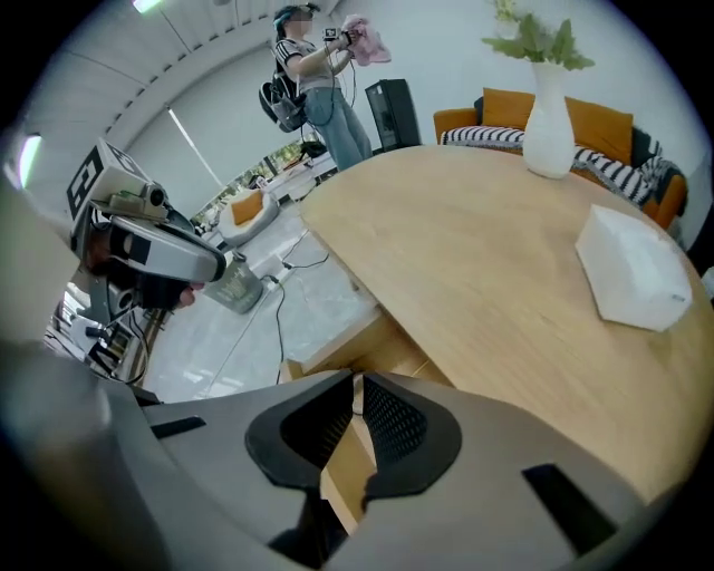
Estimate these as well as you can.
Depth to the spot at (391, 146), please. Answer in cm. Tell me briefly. Looking through the camera, the spot at (391, 146) is about 188 centimetres away.
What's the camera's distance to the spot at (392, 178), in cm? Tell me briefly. The spot at (392, 178) has a depth from the camera of 32 centimetres.
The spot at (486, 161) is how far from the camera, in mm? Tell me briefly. From the lens, the spot at (486, 161) is about 258 millimetres away.
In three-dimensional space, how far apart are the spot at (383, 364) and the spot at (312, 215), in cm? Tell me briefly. Between the spot at (383, 364) and the spot at (312, 215), the distance is 32 centimetres.
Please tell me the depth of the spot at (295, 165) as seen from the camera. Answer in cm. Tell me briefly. The spot at (295, 165) appears at a camera distance of 214 centimetres.
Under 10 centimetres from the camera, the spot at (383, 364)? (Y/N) N.
